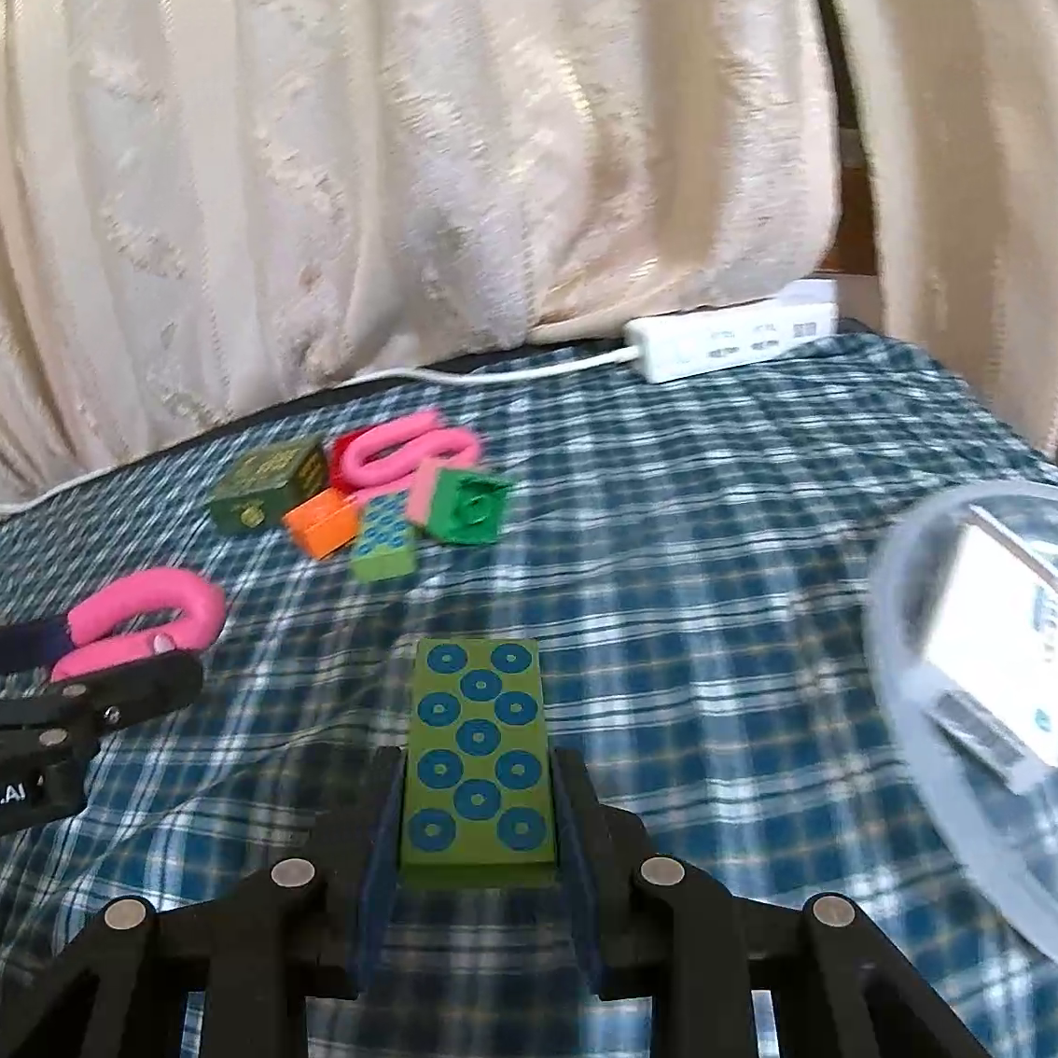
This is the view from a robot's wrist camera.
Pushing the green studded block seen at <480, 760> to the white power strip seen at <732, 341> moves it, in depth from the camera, farther
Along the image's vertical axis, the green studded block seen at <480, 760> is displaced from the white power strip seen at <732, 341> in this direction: down.
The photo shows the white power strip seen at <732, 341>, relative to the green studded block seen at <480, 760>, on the right.
